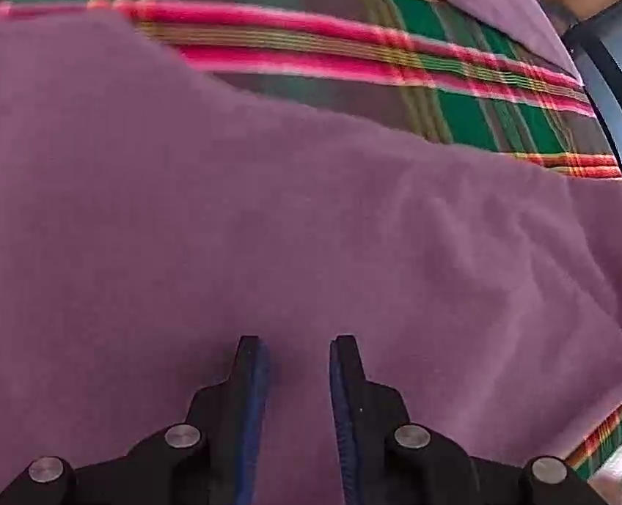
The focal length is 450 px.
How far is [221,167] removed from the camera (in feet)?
0.456

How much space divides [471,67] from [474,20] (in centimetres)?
5.8

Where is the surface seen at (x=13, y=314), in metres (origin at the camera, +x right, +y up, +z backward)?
(-0.076, -0.017, -0.097)

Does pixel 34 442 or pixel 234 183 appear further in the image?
pixel 234 183

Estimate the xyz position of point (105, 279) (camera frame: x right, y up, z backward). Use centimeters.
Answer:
(-5.5, -0.8, -11.2)

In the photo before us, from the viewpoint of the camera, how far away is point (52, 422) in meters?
0.095

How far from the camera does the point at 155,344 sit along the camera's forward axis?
11.4 centimetres

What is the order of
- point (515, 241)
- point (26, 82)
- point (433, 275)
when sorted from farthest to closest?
point (515, 241)
point (433, 275)
point (26, 82)

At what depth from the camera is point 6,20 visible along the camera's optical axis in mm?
117

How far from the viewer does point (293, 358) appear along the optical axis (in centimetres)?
13.1

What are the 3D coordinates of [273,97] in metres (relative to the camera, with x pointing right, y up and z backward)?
(-0.014, 0.061, -0.169)

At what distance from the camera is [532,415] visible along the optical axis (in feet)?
0.553

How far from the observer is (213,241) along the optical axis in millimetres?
130

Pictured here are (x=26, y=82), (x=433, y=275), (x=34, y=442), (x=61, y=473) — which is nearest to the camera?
(x=61, y=473)

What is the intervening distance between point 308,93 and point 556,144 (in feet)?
0.618

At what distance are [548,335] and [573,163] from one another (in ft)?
0.477

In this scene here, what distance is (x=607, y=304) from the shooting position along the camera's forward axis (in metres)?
0.218

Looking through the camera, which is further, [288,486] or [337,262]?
[337,262]

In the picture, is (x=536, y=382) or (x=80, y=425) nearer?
(x=80, y=425)

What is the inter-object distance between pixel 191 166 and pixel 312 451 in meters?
0.094

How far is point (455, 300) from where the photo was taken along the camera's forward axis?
0.164 m

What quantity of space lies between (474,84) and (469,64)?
0.053ft

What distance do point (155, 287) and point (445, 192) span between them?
121 millimetres
